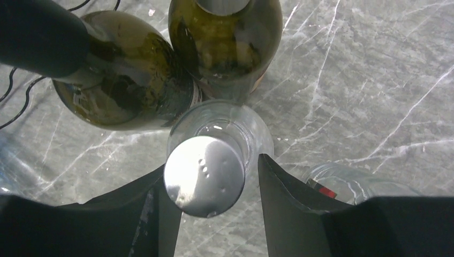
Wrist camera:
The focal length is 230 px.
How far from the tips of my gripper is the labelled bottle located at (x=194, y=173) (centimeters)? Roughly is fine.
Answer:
Approx. 6 centimeters
